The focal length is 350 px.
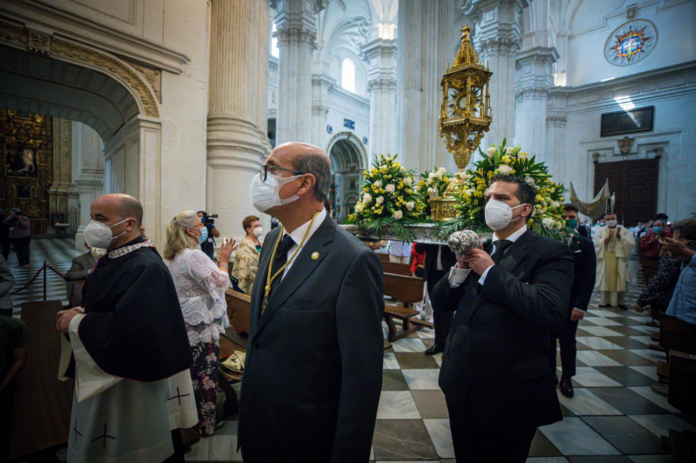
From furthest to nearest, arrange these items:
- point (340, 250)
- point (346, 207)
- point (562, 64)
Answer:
point (346, 207) > point (562, 64) > point (340, 250)

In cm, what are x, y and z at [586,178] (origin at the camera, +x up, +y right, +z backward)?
(345, 1544, -2238)

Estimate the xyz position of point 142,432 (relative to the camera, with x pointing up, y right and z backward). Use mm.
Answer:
(-1118, -1140, -1918)

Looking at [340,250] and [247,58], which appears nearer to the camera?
[340,250]

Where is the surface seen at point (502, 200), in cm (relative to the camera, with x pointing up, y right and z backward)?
(18, 90, -202)

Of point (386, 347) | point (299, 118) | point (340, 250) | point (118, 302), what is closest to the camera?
point (340, 250)

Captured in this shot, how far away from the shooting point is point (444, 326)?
453 centimetres

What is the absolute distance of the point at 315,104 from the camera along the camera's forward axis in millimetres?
24078

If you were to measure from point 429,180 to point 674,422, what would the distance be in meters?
3.46

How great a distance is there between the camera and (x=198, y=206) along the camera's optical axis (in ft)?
19.3

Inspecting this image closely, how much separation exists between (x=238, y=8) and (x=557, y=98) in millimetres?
23825

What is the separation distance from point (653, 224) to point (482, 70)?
1071 centimetres

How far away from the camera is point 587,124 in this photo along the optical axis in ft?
73.9

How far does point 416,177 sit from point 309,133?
8076 millimetres

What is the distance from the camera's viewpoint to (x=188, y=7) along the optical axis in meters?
5.56

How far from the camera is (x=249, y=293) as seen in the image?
15.4 feet

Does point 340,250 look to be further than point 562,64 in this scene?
No

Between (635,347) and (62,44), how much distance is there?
8.97 metres

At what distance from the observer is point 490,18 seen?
45.4ft

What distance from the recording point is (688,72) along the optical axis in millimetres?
19312

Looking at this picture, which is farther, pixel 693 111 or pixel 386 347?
pixel 693 111

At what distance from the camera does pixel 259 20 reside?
7066 millimetres

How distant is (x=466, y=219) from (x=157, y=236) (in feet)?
15.2
